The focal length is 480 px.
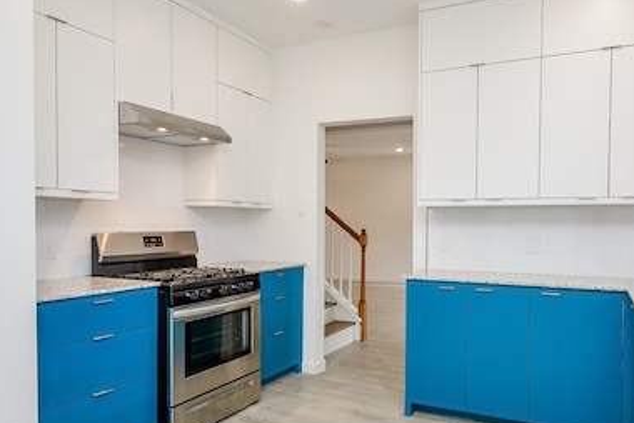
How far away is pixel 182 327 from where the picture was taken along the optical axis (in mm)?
2917

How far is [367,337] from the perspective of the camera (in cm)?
524

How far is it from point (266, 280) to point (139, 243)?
2.96 ft

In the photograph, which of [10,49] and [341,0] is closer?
[10,49]

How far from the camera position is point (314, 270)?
4.14 meters

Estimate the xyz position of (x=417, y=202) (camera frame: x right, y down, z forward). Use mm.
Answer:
(734, -62, 3369)

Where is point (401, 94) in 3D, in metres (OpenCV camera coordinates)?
(0.69, -0.92, 3.80)

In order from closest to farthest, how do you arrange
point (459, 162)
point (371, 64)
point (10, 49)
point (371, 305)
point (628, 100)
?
1. point (10, 49)
2. point (628, 100)
3. point (459, 162)
4. point (371, 64)
5. point (371, 305)

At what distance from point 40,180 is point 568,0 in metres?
3.18

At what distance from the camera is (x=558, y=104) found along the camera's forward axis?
2.86 metres

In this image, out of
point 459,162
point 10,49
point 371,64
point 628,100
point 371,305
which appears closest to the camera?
point 10,49

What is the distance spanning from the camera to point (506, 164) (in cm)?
302

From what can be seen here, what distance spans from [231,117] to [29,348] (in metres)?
2.26

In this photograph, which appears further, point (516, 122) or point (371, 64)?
point (371, 64)

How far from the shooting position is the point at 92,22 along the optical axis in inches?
120

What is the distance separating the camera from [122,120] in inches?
123

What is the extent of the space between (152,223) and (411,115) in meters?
2.10

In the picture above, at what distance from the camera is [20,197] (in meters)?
2.25

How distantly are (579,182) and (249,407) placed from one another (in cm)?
268

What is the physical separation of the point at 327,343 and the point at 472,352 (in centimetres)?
198

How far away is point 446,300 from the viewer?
9.77 feet

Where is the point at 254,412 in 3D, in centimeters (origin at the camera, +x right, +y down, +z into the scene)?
(-41, 138, 329)
